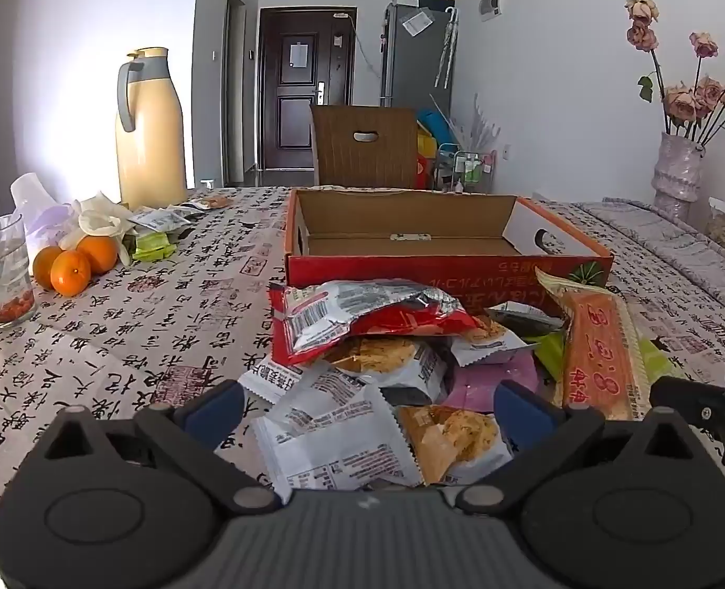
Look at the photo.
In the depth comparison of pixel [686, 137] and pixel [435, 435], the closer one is pixel [435, 435].
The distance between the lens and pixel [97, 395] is 0.8ft.
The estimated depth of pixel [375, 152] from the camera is 4.3ft.
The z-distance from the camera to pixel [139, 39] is 6.9ft.
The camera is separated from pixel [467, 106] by 8.4ft.
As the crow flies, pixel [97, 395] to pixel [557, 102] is 6.0ft.
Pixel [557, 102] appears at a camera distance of 4.7ft.
